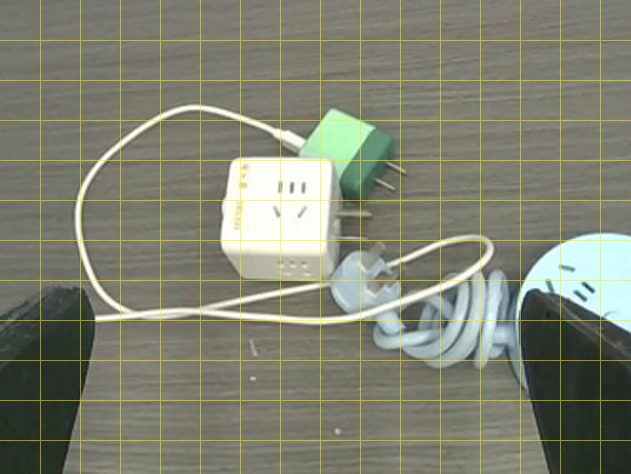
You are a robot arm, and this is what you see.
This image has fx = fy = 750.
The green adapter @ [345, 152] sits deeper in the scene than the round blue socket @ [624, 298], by 5.7 cm.
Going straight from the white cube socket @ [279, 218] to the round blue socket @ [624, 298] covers 18.0 cm.
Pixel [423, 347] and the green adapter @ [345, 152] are 12.3 cm apart.
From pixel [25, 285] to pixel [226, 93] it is 17.6 cm.
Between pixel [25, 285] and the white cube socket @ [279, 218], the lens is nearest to the white cube socket @ [279, 218].
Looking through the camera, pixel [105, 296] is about 44.7 cm away.
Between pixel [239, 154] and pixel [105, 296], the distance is 12.0 cm.
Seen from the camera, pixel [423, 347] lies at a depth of 38.0 cm.
